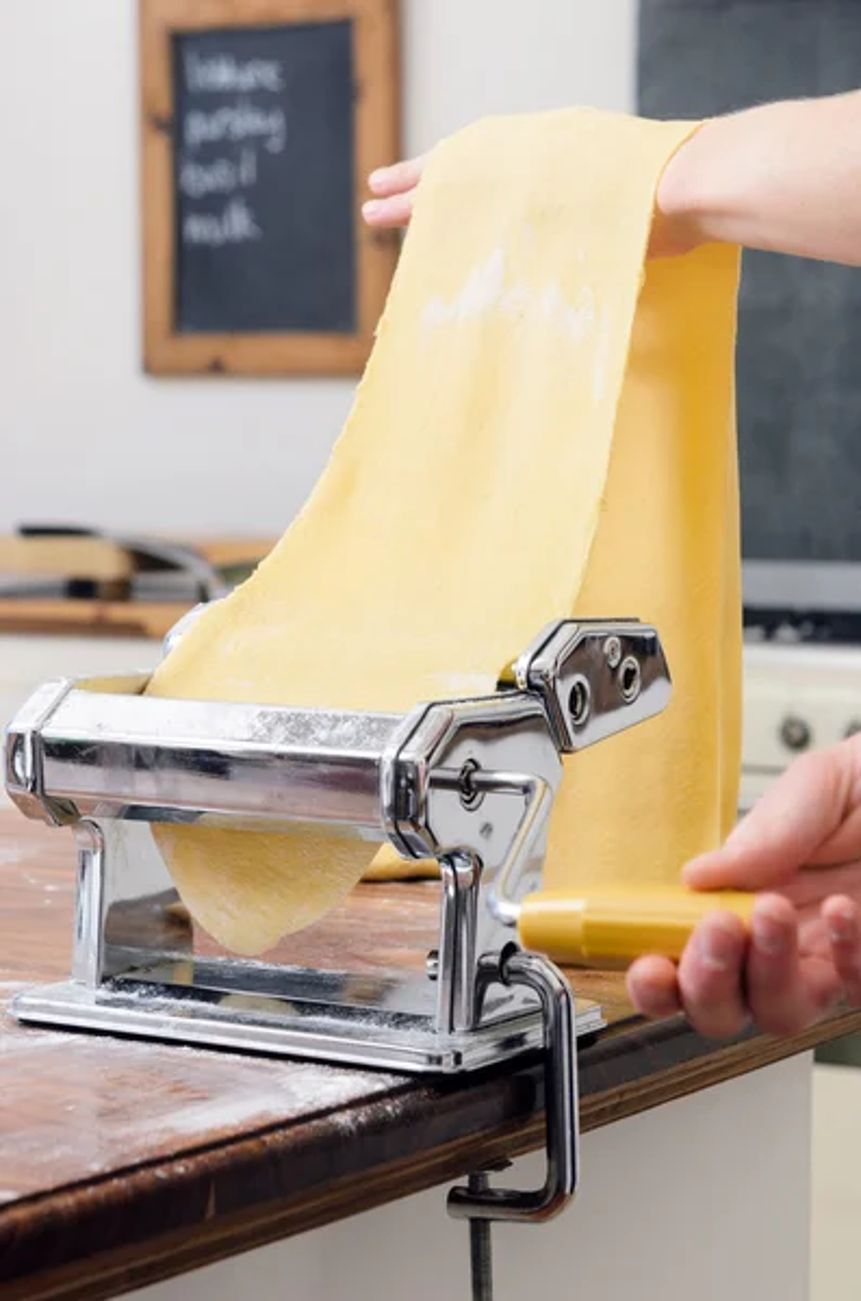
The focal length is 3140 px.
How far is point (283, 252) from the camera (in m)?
3.027
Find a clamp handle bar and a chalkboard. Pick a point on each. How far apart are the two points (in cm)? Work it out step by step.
Clamp handle bar: pixel (554, 1096), depth ≈ 111.9 cm
Chalkboard: pixel (265, 178), depth ≈ 301.9 cm
Difference across the image ≈ 64.5 cm
Depth difference = 301.9 − 111.9 = 190.0 cm
Total distance = √(difference across the image² + depth difference²) = √(64.5² + 190.0²) = 200.6 cm
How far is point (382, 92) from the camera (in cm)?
290.4
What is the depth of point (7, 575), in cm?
291.3
